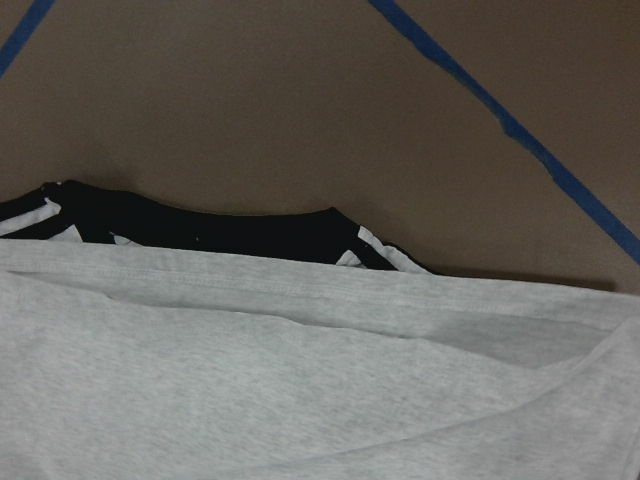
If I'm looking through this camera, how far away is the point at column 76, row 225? 0.287 meters.
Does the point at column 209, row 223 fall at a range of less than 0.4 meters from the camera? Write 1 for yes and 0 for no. 1
